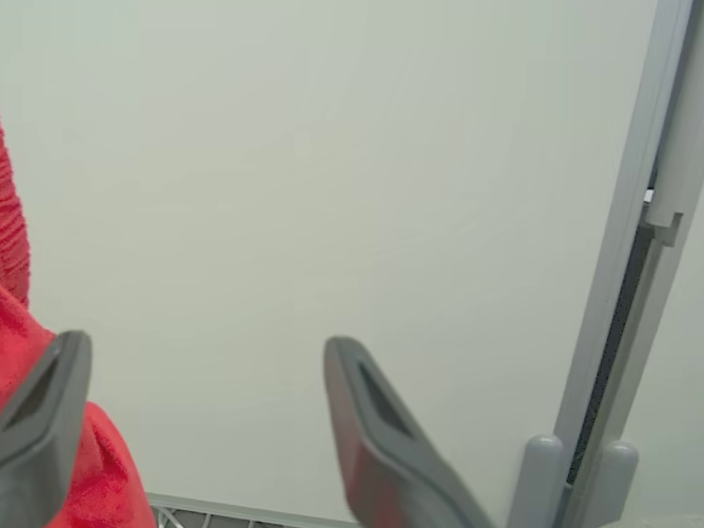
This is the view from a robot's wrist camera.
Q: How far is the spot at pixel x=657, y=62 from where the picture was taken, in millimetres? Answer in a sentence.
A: The z-distance from the camera to the spot at pixel x=657, y=62 is 623 mm.
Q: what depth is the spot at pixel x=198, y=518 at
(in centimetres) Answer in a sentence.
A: Relative to the camera, the spot at pixel x=198, y=518 sits at a depth of 82.2 cm.
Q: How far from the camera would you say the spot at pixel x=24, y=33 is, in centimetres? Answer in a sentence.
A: Looking through the camera, the spot at pixel x=24, y=33 is about 59.6 cm away.
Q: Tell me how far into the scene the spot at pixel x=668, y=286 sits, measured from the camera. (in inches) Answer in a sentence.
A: From the lens, the spot at pixel x=668, y=286 is about 26.9 in away.
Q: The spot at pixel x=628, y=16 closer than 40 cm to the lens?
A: no
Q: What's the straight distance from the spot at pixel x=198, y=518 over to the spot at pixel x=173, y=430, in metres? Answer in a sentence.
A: The straight-line distance between the spot at pixel x=198, y=518 and the spot at pixel x=173, y=430 is 0.188 m.
